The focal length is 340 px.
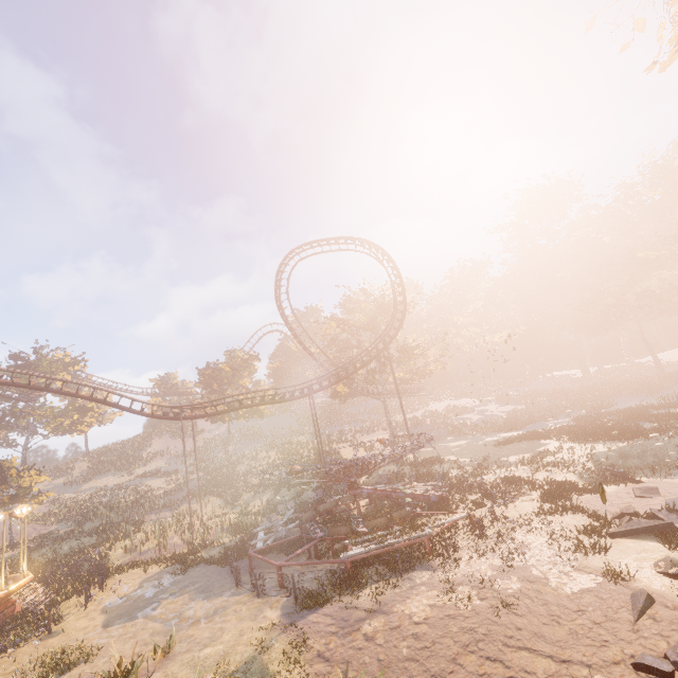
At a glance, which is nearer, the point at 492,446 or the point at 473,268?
the point at 492,446

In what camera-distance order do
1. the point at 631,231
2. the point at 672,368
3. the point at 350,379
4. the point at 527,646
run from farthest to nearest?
the point at 672,368, the point at 631,231, the point at 350,379, the point at 527,646

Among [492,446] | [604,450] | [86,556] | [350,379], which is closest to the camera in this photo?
[604,450]

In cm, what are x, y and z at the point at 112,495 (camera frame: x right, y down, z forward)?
(-2702, 1867, 4050)

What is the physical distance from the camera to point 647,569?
9.87 metres

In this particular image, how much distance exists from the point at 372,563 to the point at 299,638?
14.5 ft

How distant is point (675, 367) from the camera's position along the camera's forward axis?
63.4 m

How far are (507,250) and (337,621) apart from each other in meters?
82.1

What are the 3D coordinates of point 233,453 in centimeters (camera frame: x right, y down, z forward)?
(-1615, 1761, 5194)

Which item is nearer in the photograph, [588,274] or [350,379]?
[350,379]

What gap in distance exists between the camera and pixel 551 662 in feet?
24.3

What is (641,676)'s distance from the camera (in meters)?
6.63

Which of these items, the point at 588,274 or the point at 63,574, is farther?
the point at 588,274

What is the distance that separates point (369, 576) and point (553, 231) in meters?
75.5

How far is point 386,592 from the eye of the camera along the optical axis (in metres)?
11.1

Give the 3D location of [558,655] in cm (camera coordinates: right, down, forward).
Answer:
(491, 706, 757)

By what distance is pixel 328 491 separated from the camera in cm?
2942

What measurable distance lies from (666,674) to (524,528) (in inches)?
294

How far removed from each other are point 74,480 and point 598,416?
6583 cm

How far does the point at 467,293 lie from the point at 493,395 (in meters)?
20.2

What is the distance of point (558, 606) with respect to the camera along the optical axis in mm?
9109

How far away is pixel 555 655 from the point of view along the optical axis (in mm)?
7578

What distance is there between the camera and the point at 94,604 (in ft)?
53.1
